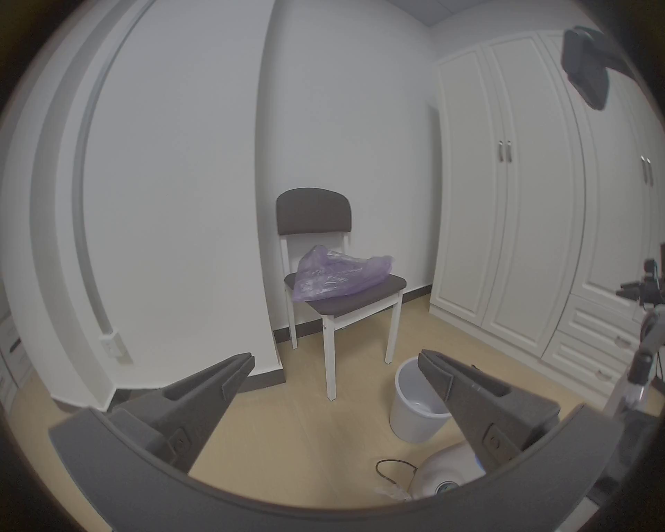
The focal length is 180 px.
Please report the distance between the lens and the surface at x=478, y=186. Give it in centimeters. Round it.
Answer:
I'd say 74 cm.
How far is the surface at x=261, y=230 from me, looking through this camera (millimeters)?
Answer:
The camera is 775 mm from the surface at x=261, y=230.
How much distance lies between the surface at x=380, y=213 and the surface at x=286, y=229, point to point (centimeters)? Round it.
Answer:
About 59 cm.
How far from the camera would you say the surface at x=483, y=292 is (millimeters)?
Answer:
About 810 mm.
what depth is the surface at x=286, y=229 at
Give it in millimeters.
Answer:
Depth: 722 mm.
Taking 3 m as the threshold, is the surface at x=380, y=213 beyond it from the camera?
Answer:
no
